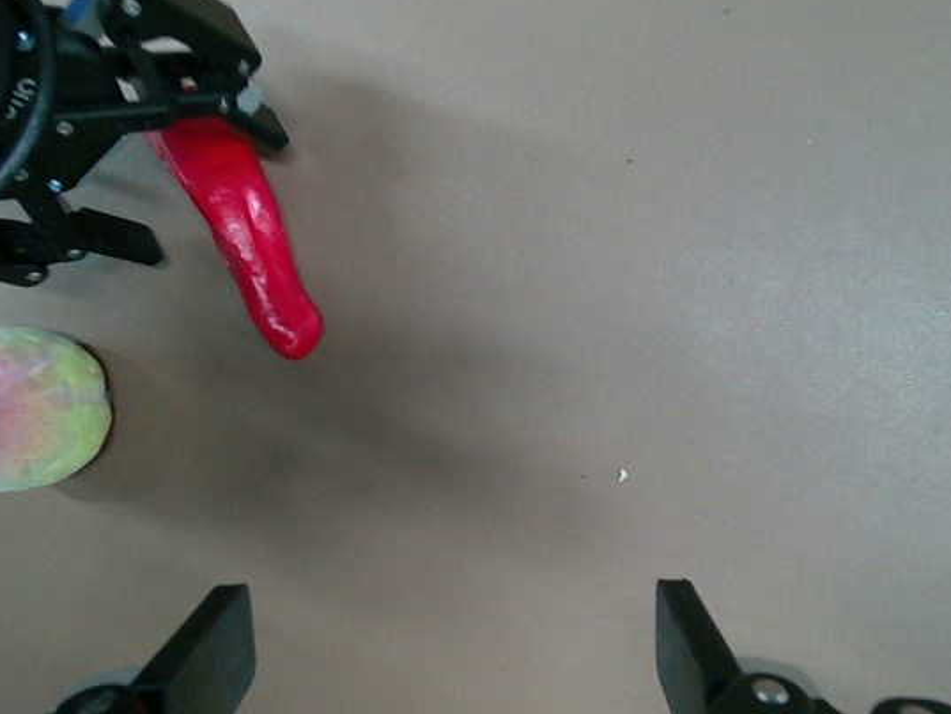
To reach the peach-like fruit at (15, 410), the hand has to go left.
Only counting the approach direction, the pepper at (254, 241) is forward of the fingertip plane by 153 mm.
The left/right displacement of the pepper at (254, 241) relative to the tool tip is 97 mm to the left.
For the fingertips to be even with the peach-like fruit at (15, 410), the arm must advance 137 mm.
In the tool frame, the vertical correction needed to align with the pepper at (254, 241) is 90 mm up.
